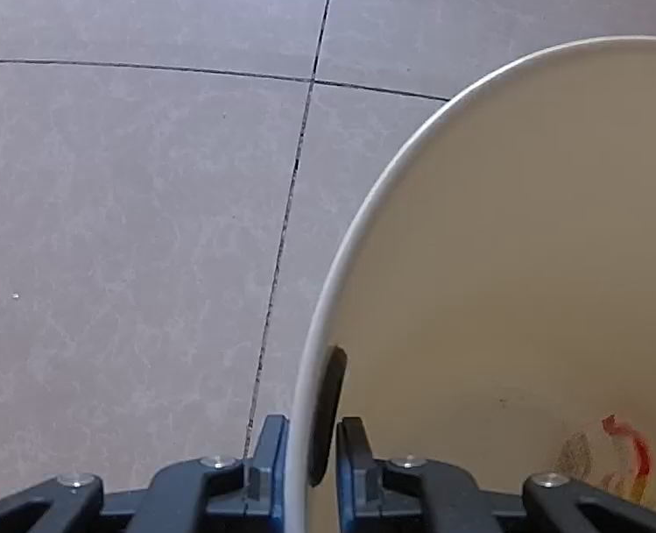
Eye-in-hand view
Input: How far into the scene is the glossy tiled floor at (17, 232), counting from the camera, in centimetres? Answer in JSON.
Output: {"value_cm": 39.4}
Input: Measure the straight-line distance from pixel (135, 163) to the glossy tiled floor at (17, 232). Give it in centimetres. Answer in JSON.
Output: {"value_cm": 9.1}
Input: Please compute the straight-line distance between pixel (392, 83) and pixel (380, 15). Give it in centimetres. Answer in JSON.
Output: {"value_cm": 7.4}
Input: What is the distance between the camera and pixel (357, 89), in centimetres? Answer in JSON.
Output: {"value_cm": 46.0}
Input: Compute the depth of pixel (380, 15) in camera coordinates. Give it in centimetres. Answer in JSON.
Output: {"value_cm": 49.7}
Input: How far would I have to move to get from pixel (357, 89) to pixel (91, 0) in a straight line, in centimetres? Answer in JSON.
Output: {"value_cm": 23.6}
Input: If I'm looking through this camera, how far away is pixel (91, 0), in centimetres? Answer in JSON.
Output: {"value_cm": 48.6}
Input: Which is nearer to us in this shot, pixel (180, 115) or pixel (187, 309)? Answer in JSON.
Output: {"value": "pixel (187, 309)"}
